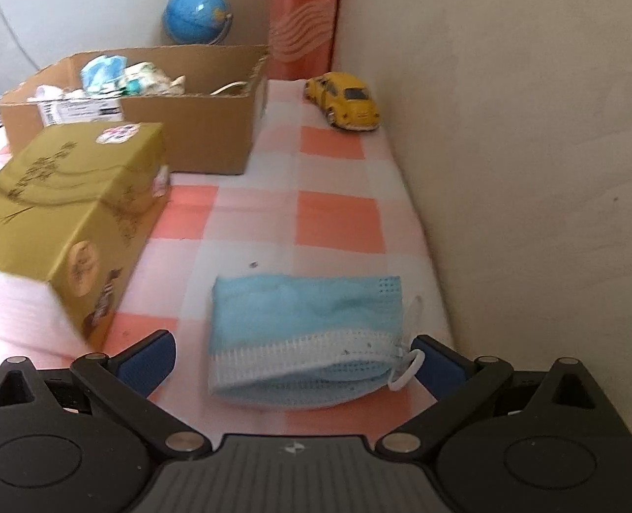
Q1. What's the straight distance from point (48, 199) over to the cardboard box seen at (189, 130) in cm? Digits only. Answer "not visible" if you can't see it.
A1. 12.0

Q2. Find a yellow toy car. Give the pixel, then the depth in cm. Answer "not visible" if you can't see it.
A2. (349, 103), 32.6 cm

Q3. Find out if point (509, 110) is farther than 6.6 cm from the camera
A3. yes

